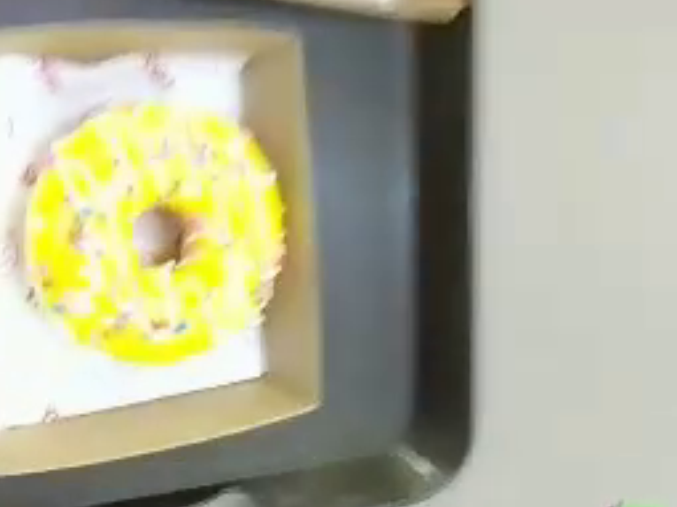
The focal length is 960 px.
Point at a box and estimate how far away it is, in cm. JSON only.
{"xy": [274, 78], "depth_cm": 35.9}
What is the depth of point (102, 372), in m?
0.34
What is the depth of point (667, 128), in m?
0.54
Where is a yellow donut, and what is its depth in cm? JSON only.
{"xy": [131, 163], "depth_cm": 31.3}
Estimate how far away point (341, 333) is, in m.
0.41
